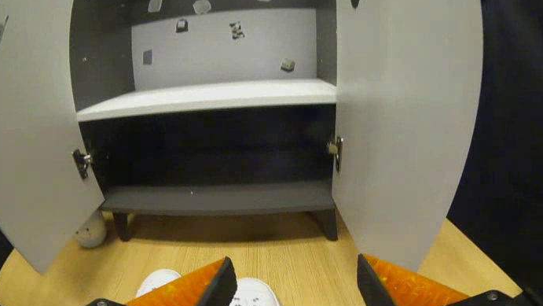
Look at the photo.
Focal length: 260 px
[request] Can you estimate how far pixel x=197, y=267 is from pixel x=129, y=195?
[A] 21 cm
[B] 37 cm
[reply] A
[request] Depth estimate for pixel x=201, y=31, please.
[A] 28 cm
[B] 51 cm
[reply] B
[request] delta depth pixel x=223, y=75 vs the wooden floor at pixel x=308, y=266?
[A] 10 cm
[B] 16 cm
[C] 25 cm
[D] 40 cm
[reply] B
